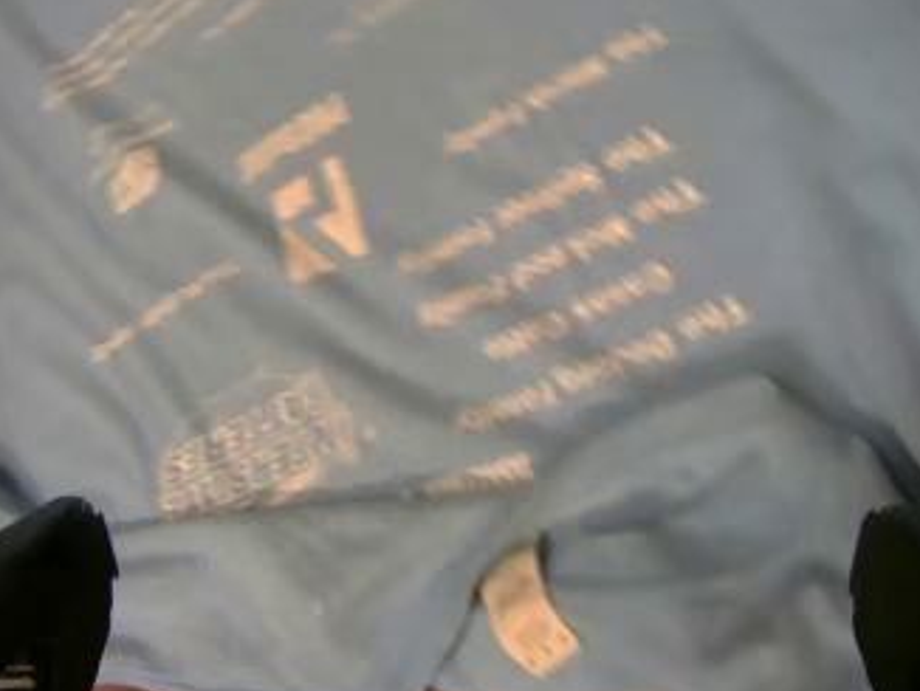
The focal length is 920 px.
### From the tips of the fingers, how far forward along the approach axis is the small white tag seen at (534,638) (cm)?
roughly 15.0 centimetres

### What depth would a depth sensor at the camera report for the light blue T-shirt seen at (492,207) (cm)?
roughly 32.7 centimetres

### Operator question: how far should I jog the arm left/right and up/down to center on the small white tag seen at (534,638) (cm)?
right by 1.8 centimetres; down by 18.8 centimetres

### L/R offset to the light blue T-shirt from the tips (cm)?
right by 0.3 centimetres

